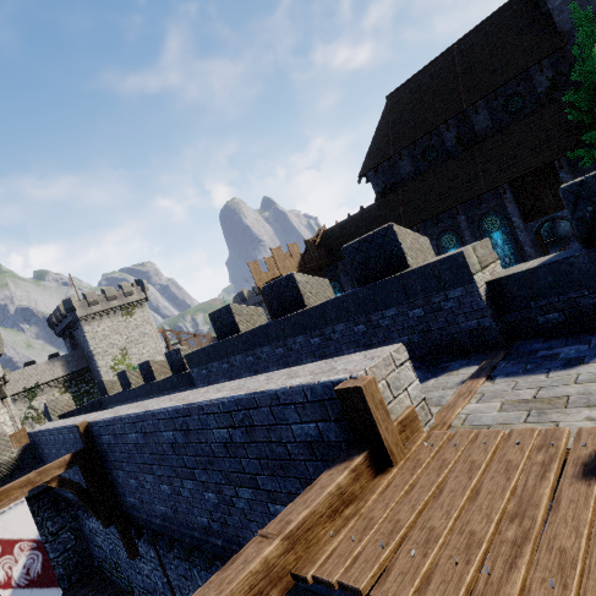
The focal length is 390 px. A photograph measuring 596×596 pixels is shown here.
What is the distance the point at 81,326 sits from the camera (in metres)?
50.5

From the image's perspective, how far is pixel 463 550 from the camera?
238cm

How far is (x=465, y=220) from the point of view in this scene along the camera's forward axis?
26.8 metres

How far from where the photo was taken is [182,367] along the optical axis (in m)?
14.9

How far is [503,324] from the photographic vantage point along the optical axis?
670 centimetres

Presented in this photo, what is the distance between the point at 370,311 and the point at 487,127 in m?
25.5

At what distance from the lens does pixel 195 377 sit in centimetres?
1331

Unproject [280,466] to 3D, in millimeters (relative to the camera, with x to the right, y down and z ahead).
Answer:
(-231, 2217, 5100)

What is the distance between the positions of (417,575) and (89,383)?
58.3 m

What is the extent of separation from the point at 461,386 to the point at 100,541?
1681cm

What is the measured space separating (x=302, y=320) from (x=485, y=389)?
15.8ft

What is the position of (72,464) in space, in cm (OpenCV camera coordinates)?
(-606, 448, 1019)

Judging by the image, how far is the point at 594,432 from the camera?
3.04 meters

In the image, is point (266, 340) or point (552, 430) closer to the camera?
point (552, 430)

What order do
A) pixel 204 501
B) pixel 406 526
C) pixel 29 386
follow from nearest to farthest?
pixel 406 526
pixel 204 501
pixel 29 386

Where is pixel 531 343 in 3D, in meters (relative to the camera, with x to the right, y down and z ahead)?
(3.53, 0.69, 6.10)

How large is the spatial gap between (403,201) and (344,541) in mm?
30119

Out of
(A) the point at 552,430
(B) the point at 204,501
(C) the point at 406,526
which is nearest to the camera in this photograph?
(C) the point at 406,526

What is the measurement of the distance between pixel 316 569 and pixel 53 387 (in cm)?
5669

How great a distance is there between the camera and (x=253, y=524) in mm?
5960

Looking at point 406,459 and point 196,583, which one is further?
point 196,583

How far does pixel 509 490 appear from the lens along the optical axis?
109 inches

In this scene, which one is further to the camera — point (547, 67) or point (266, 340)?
point (547, 67)
